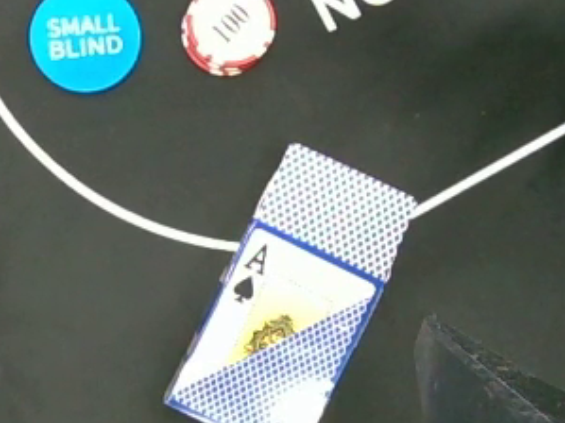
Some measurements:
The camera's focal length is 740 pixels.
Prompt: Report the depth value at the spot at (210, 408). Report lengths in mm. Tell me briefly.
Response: 318 millimeters, roughly.

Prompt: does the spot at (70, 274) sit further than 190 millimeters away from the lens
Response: Yes.

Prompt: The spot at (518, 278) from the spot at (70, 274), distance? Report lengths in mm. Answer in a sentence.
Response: That's roughly 211 millimeters.

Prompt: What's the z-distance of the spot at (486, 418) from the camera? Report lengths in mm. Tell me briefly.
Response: Roughly 115 millimeters from the viewpoint.

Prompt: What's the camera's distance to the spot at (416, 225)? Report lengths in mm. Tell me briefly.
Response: 355 millimeters from the camera.

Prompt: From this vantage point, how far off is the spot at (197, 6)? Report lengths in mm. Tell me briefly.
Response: Looks like 340 millimeters.

